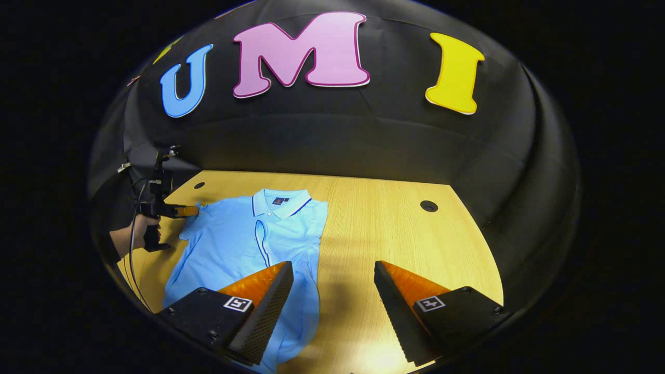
- is the point at column 442, row 223 more distant from the lens than the point at column 360, row 302
Return JSON.
- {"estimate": true}
- Which is at a greater distance from the camera, the point at column 379, row 171 or the point at column 330, row 90? Return JSON.
- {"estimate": "point at column 379, row 171"}
- How far does the point at column 317, row 81 lie from the point of view of this shot, in centimeters? Return JSON.
- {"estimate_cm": 32.3}
- Estimate the depth separation of the point at column 439, row 243 relative to the point at column 302, row 276. [centimeters] Return JSON.
- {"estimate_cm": 5.5}
